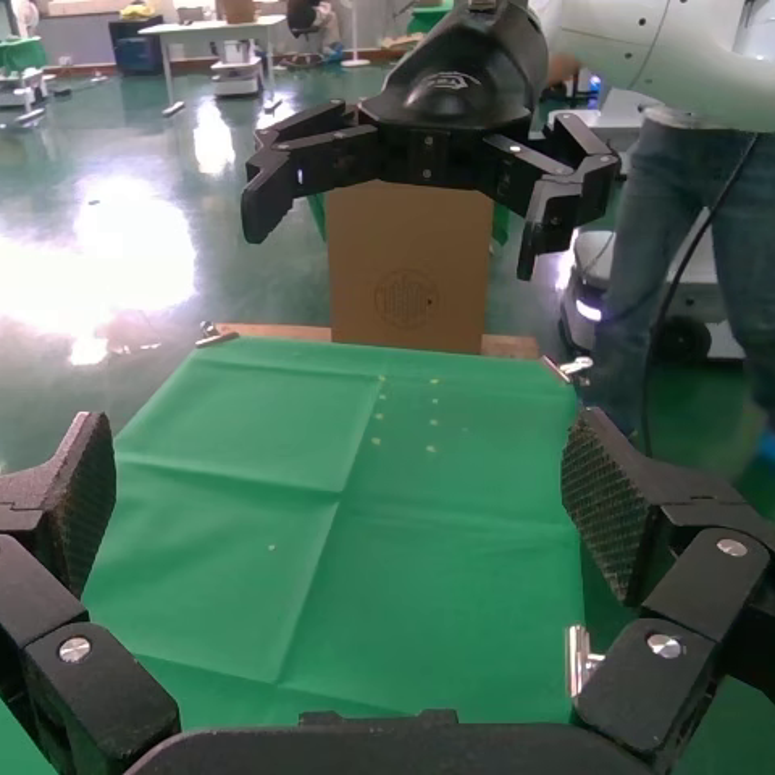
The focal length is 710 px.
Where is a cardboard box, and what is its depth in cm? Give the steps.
Location: (407, 230)
Opposite edges: (327, 259), (488, 273)
Apparent size = √((488 - 327)² + (273 - 259)²) = 162 px
Physical size ≈ 42.5 cm
Depth = focal length × physical size / apparent size = 710 × 42.5 / 162 = 186.3 cm
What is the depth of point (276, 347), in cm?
113.0
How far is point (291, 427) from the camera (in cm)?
95.6
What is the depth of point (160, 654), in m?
0.651
